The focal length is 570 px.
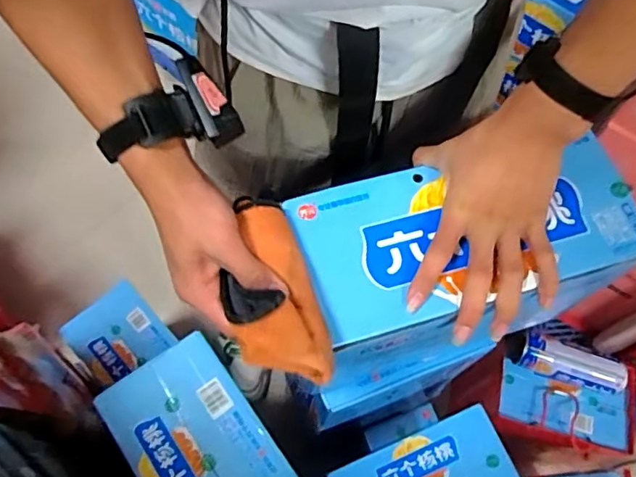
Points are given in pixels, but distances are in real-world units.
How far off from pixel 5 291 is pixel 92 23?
40.25 inches

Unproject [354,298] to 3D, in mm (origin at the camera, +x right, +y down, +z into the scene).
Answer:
(29, 48, 461)

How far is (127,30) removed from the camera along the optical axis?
15.98 inches

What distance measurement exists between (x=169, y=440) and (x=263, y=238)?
11.85 inches

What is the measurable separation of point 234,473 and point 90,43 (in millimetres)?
437

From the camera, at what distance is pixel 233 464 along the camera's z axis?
599 mm

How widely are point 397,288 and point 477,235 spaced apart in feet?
0.260

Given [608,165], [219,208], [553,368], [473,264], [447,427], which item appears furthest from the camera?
[553,368]

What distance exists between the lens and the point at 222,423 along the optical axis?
2.025 feet

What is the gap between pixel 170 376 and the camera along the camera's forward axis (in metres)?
0.639

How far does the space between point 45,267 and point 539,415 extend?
1107mm

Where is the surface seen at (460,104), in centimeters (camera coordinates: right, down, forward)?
(14.4, -13.6, 57.2)

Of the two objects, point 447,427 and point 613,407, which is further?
point 613,407

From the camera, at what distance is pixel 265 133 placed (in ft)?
1.906

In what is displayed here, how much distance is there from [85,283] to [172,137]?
3.390ft

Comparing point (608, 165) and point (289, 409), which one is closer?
point (608, 165)

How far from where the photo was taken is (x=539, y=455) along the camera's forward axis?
1.241m

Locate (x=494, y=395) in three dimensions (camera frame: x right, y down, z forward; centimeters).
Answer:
(31.8, 28.1, 102.3)

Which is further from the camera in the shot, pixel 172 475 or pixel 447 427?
pixel 447 427

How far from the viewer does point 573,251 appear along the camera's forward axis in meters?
0.502

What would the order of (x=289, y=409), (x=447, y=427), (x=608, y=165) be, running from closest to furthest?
(x=608, y=165), (x=447, y=427), (x=289, y=409)

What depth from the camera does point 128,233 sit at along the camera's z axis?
1455mm

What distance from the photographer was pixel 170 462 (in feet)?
1.968
